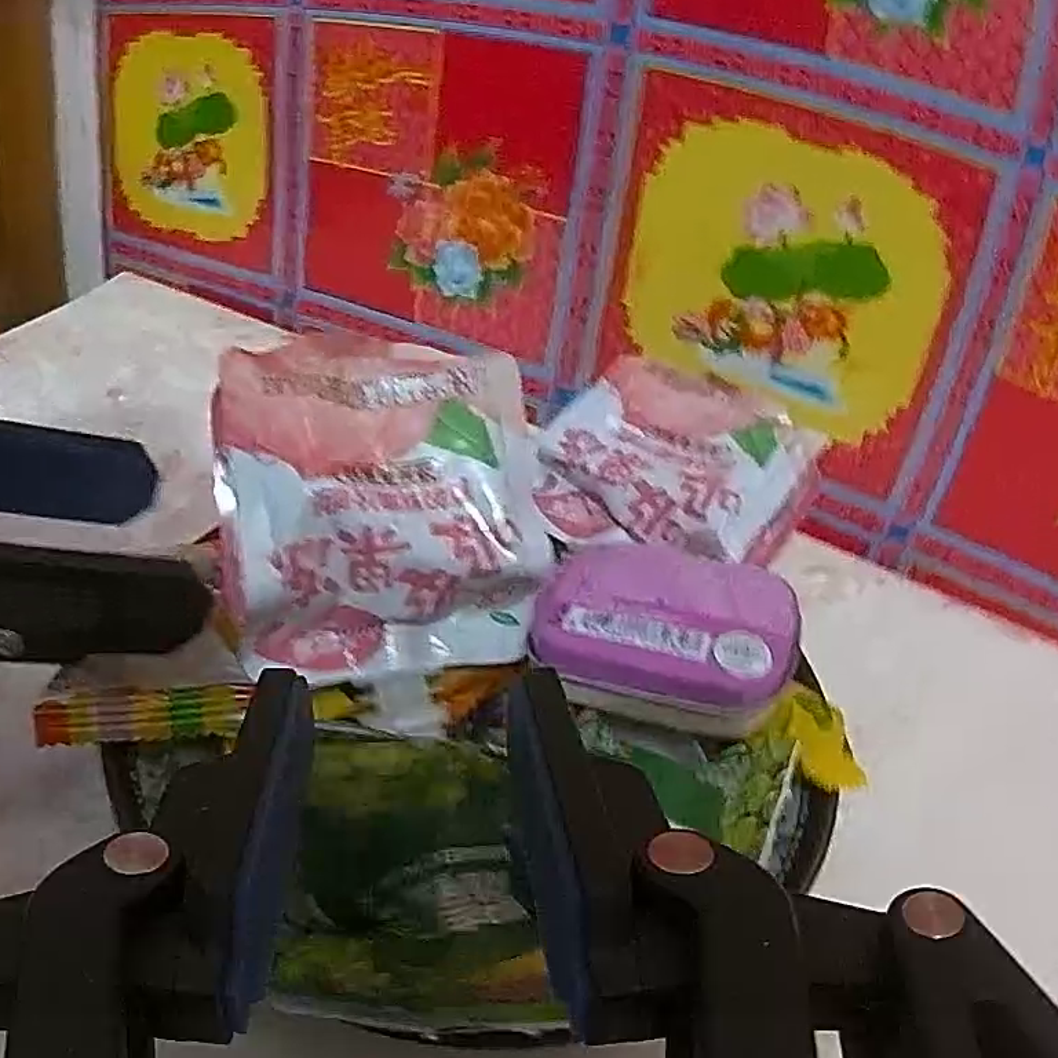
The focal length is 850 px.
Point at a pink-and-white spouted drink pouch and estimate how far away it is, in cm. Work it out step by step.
Pixel: (385, 540)
Edges: (221, 517), (532, 493)
Apparent size = sqrt((532 - 221)^2 + (517 - 493)^2) = 312 px
Physical size ≈ 6.7 cm
Distance = focal length * physical size / apparent size = 850 * 6.7 / 312 = 18.3 cm
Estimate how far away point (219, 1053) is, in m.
0.131
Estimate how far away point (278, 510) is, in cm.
16.9
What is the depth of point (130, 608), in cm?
13.7
